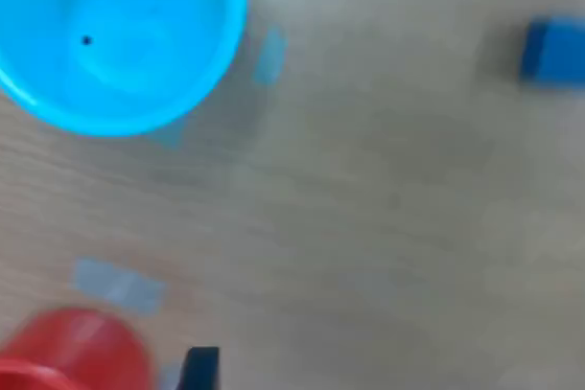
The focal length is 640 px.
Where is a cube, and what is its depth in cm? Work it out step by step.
Pixel: (565, 50)
Endpoints: (561, 87), (566, 18)
Size in pixels = sqrt((566 - 561)^2 + (87 - 18)^2) = 69 px
Actual size: about 2.7 cm
Distance = focal length * actual size / size in pixels = 640 * 2.7 / 69 = 25.0 cm
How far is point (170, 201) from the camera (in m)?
0.308
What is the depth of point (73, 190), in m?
0.311
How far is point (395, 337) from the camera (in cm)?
30.9
